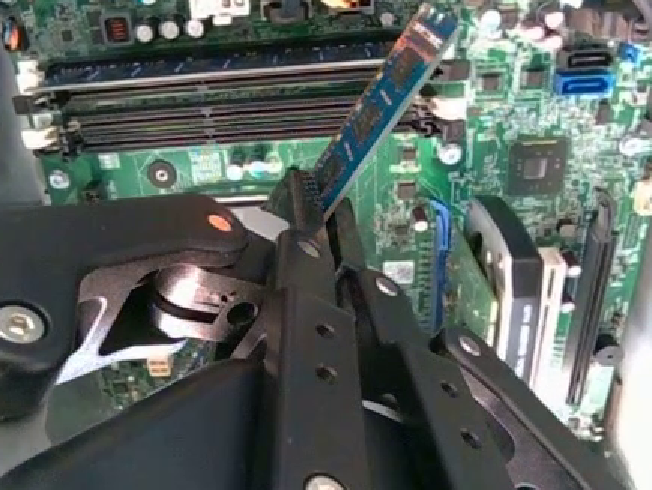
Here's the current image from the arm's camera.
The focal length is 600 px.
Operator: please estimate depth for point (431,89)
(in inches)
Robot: 8 in from the camera.
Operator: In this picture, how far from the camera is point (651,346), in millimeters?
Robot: 266 mm or so.
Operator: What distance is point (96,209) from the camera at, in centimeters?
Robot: Around 10 cm.
